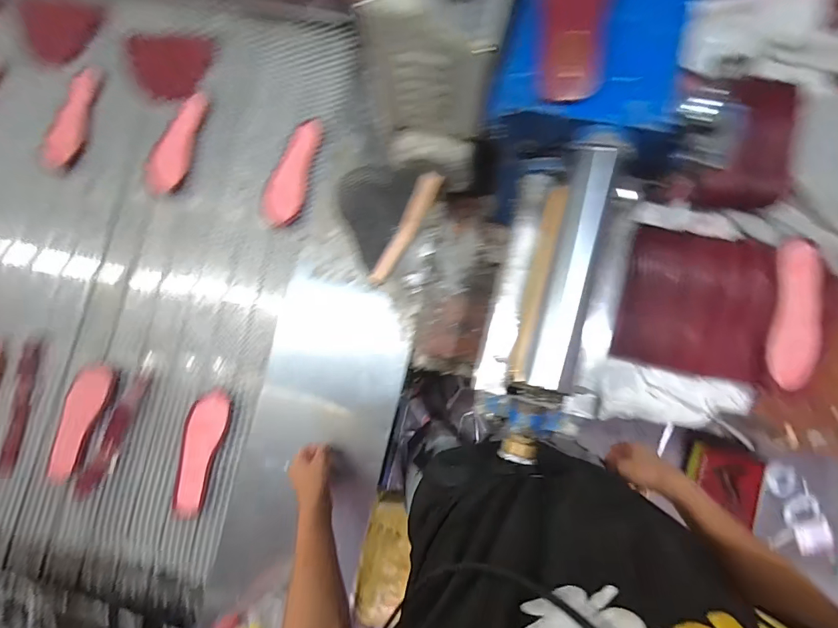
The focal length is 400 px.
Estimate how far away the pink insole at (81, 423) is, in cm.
74.7
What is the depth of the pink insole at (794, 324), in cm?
59.0
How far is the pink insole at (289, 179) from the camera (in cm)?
78.9
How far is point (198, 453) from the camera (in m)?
0.735
